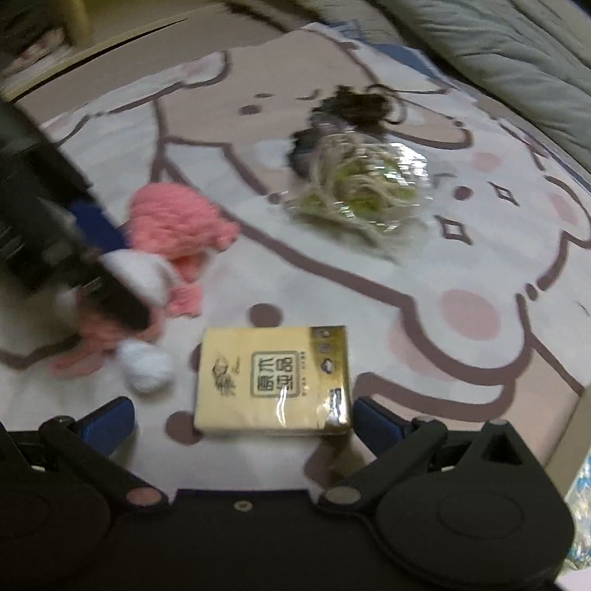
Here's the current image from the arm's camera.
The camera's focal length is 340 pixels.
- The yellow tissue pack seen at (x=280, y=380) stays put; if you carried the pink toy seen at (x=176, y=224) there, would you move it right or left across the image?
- Right.
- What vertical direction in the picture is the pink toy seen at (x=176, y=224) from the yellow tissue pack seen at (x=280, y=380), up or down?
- Up.
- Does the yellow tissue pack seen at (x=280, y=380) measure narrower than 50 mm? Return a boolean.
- False
